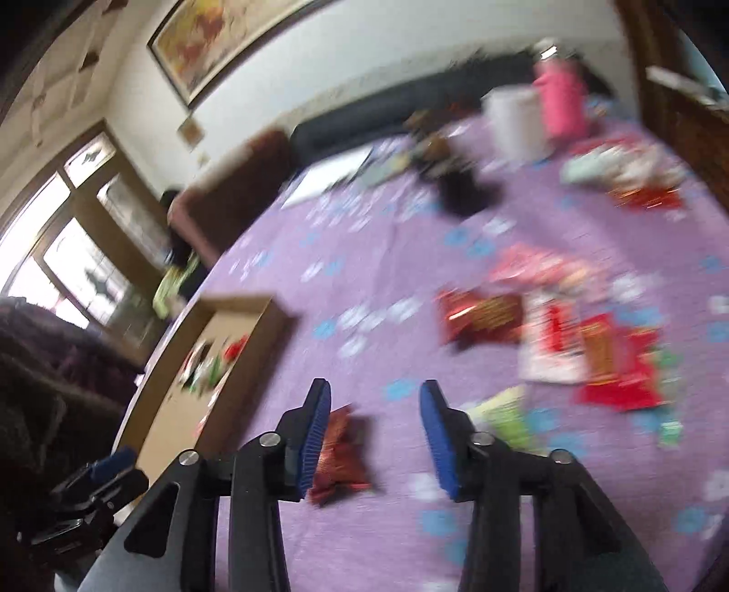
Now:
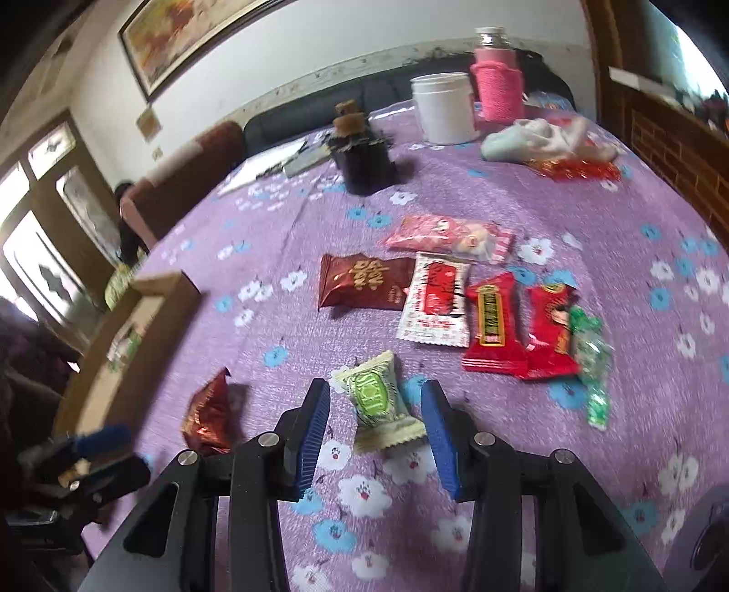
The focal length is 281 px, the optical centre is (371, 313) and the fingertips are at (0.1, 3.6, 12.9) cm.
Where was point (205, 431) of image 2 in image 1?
[341, 468]
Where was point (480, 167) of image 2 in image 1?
[564, 196]
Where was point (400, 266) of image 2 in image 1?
[516, 303]
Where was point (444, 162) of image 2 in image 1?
[529, 188]
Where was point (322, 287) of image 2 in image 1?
[446, 321]
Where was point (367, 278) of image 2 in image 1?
[494, 316]
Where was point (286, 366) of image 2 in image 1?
[412, 400]
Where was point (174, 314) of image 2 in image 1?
[267, 337]
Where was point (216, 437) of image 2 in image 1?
[350, 474]
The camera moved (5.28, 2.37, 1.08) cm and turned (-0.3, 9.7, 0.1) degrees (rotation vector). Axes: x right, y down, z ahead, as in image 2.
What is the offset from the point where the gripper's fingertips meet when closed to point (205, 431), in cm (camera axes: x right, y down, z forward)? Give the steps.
Match in image 1: (341, 468)
Lens distortion: too large to triangulate
Depth ~ 13.5 cm
Right of the camera ~ -9.9 cm
Down from the camera ~ 7.0 cm
Offset = (right, down, depth) - fingertips = (-9.9, 7.0, 13.5) - (0.1, 3.6, 12.9) = (-10.0, 3.4, 0.6) cm
Between the fingers? no
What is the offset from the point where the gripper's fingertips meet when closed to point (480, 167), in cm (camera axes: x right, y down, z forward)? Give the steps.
Match in image 1: (564, 196)
Lens distortion: too large to triangulate
Depth ~ 24.4 cm
Right of the camera ~ 11.1 cm
Down from the camera ~ -14.9 cm
Offset = (right, down, depth) - fingertips = (11.1, -14.9, 24.4) - (0.1, 3.6, 12.9) = (11.0, -18.5, 11.5) cm
Between the fingers? no
